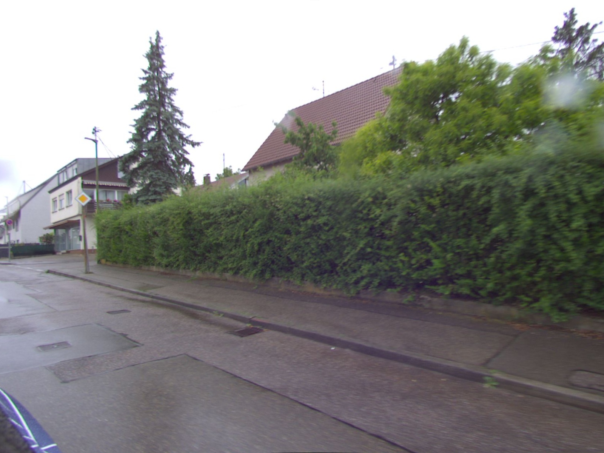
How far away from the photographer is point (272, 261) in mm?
9137

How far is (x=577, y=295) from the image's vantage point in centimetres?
486

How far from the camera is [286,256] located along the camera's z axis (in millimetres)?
8684

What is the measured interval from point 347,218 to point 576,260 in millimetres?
3742

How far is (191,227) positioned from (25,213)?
187 ft

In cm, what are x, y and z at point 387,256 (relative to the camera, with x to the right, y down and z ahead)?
(156, 53, 680)

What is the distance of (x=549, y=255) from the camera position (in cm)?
506

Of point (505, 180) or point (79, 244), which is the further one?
point (79, 244)

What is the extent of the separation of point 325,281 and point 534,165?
4.46m

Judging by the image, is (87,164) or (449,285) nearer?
(449,285)

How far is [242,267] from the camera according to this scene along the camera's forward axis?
958 cm

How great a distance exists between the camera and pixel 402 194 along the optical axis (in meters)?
6.29

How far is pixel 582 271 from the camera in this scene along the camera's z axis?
15.7 feet

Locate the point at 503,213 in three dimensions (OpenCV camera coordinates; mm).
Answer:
(2829, -182, 5187)

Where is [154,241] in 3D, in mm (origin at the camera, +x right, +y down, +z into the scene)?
(-5238, 519, 13668)

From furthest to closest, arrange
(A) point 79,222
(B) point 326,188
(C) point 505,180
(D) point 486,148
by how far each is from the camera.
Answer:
(A) point 79,222
(B) point 326,188
(D) point 486,148
(C) point 505,180

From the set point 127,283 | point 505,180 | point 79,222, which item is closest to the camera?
point 505,180

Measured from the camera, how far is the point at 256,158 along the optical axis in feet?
79.6

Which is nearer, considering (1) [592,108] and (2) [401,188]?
(1) [592,108]

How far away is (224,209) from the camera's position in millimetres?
10003

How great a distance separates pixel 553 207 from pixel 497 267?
1.15 meters

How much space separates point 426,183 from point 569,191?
76.1 inches

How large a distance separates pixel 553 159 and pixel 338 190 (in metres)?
3.71
